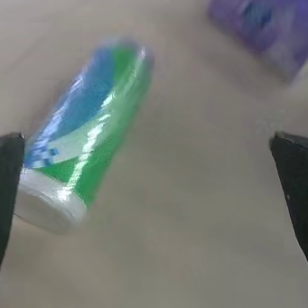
(1) Could you figure out which of the can at pixel (x=90, y=132) and the purple packet at pixel (x=282, y=3) is farther away?
Solution: The purple packet
(2) Determine the length of the can at pixel (x=90, y=132).
Solution: ~0.142 m
(3) Check whether the width of the can at pixel (x=90, y=132) is under 0.11 m.
Solution: Yes
